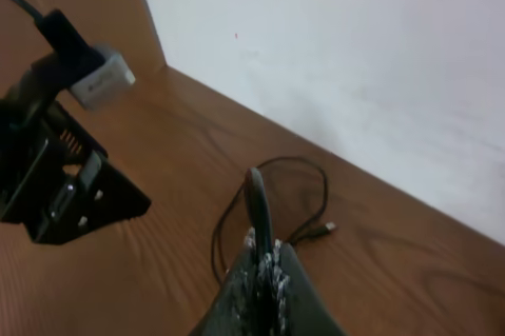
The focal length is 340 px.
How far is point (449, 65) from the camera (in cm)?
37.4
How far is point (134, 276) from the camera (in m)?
0.482
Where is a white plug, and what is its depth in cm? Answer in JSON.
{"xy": [110, 79], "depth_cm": 24.7}
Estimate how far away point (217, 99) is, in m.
0.807
